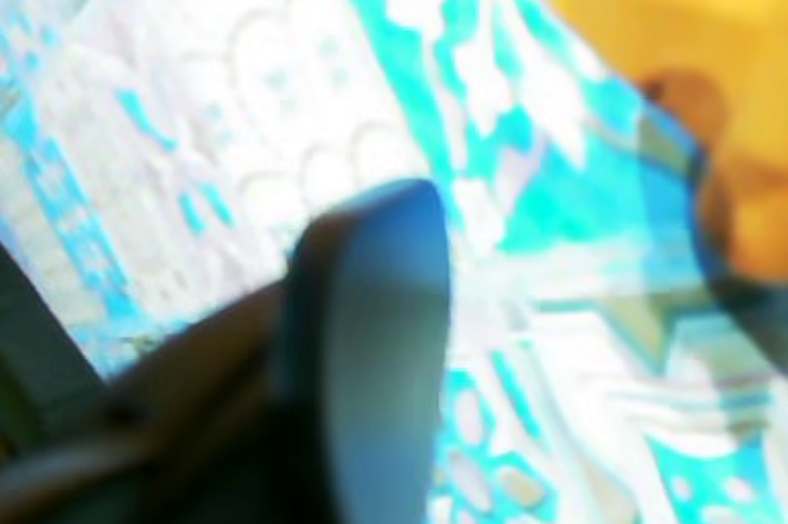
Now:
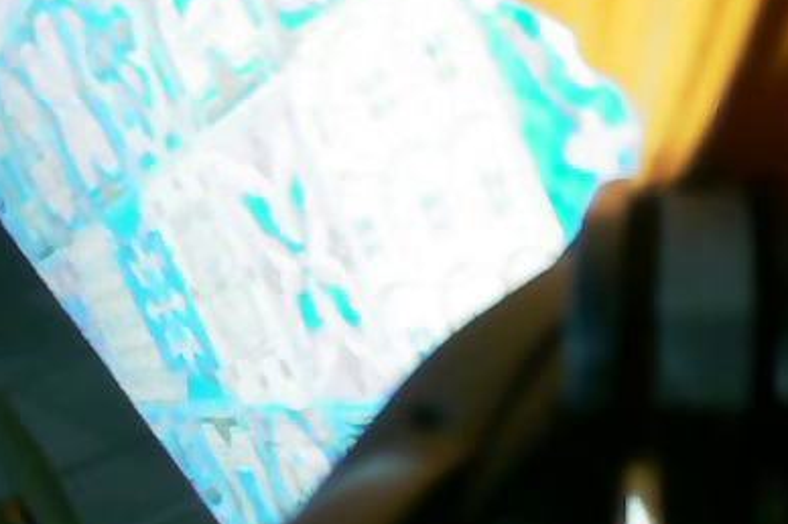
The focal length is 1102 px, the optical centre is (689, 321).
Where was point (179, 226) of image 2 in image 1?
[69, 132]
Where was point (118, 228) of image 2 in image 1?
[20, 139]
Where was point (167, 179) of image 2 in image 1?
[51, 80]
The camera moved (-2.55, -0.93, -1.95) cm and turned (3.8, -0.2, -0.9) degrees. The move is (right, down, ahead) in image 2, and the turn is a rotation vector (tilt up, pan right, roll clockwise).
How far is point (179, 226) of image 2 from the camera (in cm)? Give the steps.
Match in image 1: (69, 132)
Lens distortion: small
Without the rotation = (69, 132) rotated by (-3.8, 0.2, 0.9) degrees = (82, 197)
Shift in x = 82 − 179 = -97 px
Pixels from centre = 82 − 689 = -607 px
Depth = (focal length × move right − pixels from centre × move ahead) ÷ shift = (1102 × (-2.55) − (-607) × (-1.95)) ÷ (-97) = (-2810.1 − 1183.65) ÷ (-97) = -3993.75 ÷ (-97) = 41.2 cm
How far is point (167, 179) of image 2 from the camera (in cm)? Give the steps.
Match in image 1: (51, 80)
Lens distortion: small
Without the rotation = (51, 80) rotated by (-3.8, 0.2, 0.9) degrees = (67, 146)
Shift in x = 67 − 167 = -100 px
Pixels from centre = 67 − 689 = -622 px
Depth = (focal length × move right − pixels from centre × move ahead) ÷ shift = (1102 × (-2.55) − (-622) × (-1.95)) ÷ (-100) = (-2810.1 − 1212.9) ÷ (-100) = -4023 ÷ (-100) = 40.2 cm
